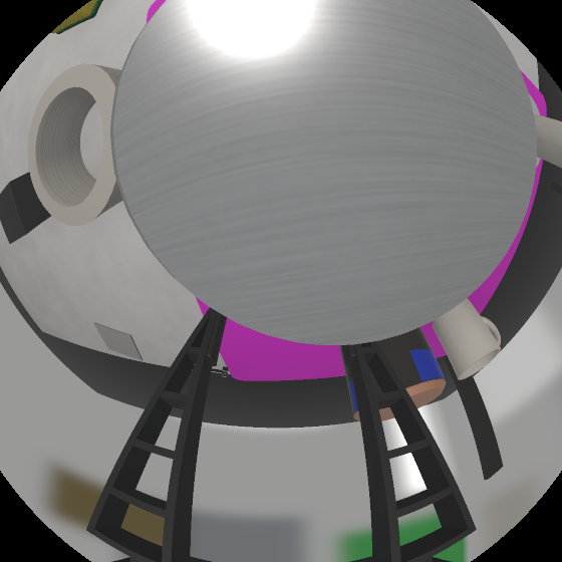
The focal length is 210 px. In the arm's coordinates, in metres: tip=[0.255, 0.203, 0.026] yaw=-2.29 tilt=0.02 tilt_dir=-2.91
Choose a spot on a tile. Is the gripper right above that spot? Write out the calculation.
Tile: pixel (118, 341)
Spot straight below the gripper: (279, 248)
Gap right in the picture ≈ -0.251 m
Gap up in the picture ≈ -0.149 m
Picture right, in the arm's axes = (cos(yaw), sin(yaw)) = (cos(-2.29), sin(-2.29)) = (-0.659, -0.752)
Picture up, in the arm's axes = (-sin(yaw), cos(yaw)) = (0.752, -0.659)
Move = gap right · picture right + gap up · picture up = -0.251 · (-0.659, -0.752) + (-0.149) · (0.752, -0.659) = (0.053, 0.287) m
Goal = tip + move = (0.255, 0.203) + (0.053, 0.287) = (0.308, 0.490) m
Distance to move = √(0.053² + 0.287²) = 0.292 m
Lined up (within 0.02 m)? 0.292 ≥ 0.02, so no
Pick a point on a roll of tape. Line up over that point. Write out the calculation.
Roll of tape: pixel (77, 171)
Spot straight below the gripper: (279, 248)
Gap right in the picture ≈ -0.161 m
Gap up in the picture ≈ 0.090 m
Picture right, in the arm's axes = (cos(yaw), sin(yaw)) = (cos(-2.29), sin(-2.29)) = (-0.659, -0.752)
Picture up, in the arm's axes = (-sin(yaw), cos(yaw)) = (0.752, -0.659)
Move = gap right · picture right + gap up · picture up = -0.161 · (-0.659, -0.752) + 0.090 · (0.752, -0.659) = (0.174, 0.062) m
Goal = tip + move = (0.255, 0.203) + (0.174, 0.062) = (0.429, 0.265) m
Distance to move = √(0.174² + 0.062²) = 0.185 m
Lined up before moving (within 0.02 m)? 0.185 ≥ 0.02, so no
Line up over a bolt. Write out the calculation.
Bolt: pixel (220, 372)
Spot straight below the gripper: (279, 248)
Gap right in the picture ≈ -0.083 m
Gap up in the picture ≈ -0.186 m
Picture right, in the arm's axes = (cos(yaw), sin(yaw)) = (cos(-2.29), sin(-2.29)) = (-0.659, -0.752)
Picture up, in the arm's axes = (-sin(yaw), cos(yaw)) = (0.752, -0.659)
Move = gap right · picture right + gap up · picture up = -0.083 · (-0.659, -0.752) + (-0.186) · (0.752, -0.659) = (-0.085, 0.185) m
Goal = tip + move = (0.255, 0.203) + (-0.085, 0.185) = (0.170, 0.388) m
Distance to move = √((-0.085)² + 0.185²) = 0.204 m
Lined up before moving (within 0.02 m)? 0.204 ≥ 0.02, so no
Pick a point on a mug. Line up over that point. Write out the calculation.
Mug: pixel (467, 338)
Spot straight below the gripper: (279, 248)
Gap right in the picture ≈ 0.211 m
Gap up in the picture ≈ -0.073 m
Picture right, in the arm's axes = (cos(yaw), sin(yaw)) = (cos(-2.29), sin(-2.29)) = (-0.659, -0.752)
Picture up, in the arm's axes = (-sin(yaw), cos(yaw)) = (0.752, -0.659)
Move = gap right · picture right + gap up · picture up = 0.211 · (-0.659, -0.752) + (-0.073) · (0.752, -0.659) = (-0.194, -0.111) m
Goal = tip + move = (0.255, 0.203) + (-0.194, -0.111) = (0.061, 0.092) m
Distance to move = √((-0.194)² + (-0.111)²) = 0.224 m
Lined up before moving (within 0.02 m)? 0.224 ≥ 0.02, so no
